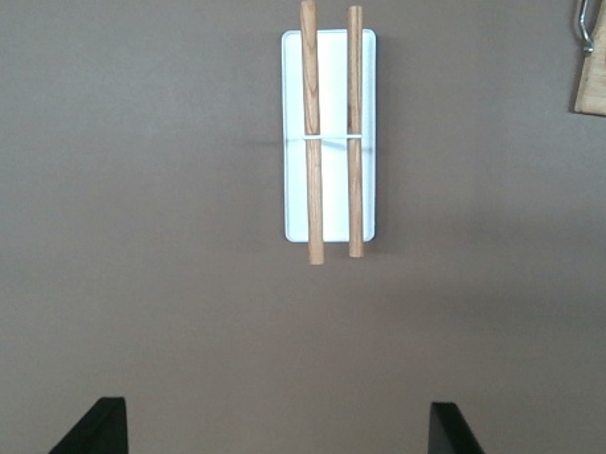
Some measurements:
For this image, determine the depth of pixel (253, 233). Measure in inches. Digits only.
24.6
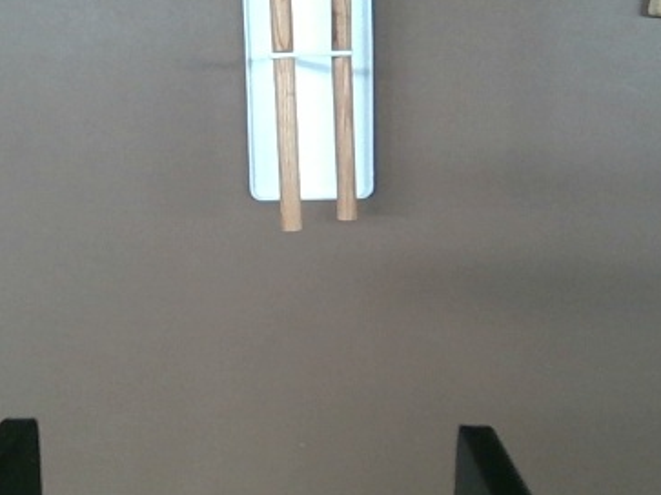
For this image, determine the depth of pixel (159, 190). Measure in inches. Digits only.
24.1
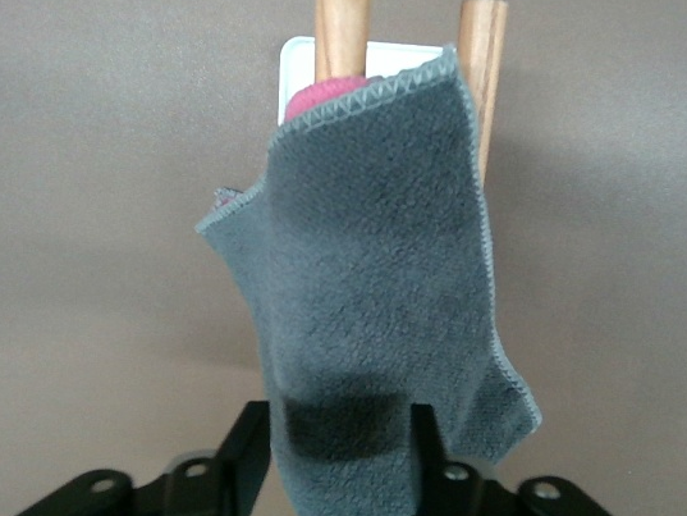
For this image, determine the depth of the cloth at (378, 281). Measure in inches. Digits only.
5.8
